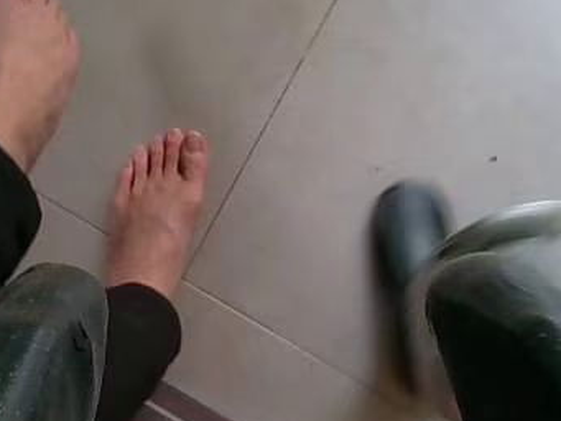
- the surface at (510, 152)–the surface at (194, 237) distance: 31 cm.
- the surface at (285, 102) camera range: 66 cm.
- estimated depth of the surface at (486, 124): 64 cm.
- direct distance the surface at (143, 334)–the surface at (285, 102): 26 cm.
